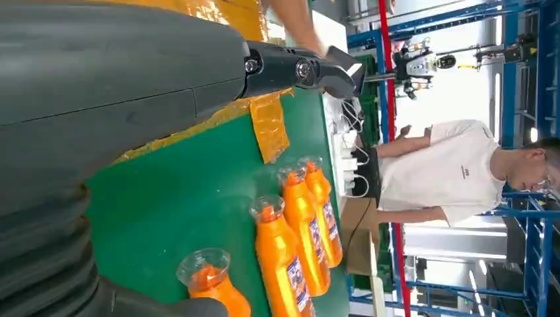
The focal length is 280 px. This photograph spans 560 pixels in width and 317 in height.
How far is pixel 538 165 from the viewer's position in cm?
112.7

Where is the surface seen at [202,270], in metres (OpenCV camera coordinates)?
(-0.095, 0.128, 0.327)

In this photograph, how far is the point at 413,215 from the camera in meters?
1.375

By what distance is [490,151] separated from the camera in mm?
1243

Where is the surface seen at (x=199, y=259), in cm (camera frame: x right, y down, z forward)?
(-10.4, 12.0, 34.2)

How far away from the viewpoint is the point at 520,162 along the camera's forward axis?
116.8 centimetres

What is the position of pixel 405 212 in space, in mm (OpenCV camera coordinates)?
(595, 258, 1393)

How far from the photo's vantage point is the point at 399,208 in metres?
1.426

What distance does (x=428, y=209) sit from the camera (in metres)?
1.351

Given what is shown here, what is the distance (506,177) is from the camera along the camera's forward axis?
1.208 meters

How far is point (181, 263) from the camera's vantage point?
33.3 centimetres

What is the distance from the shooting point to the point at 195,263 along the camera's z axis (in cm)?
33.4
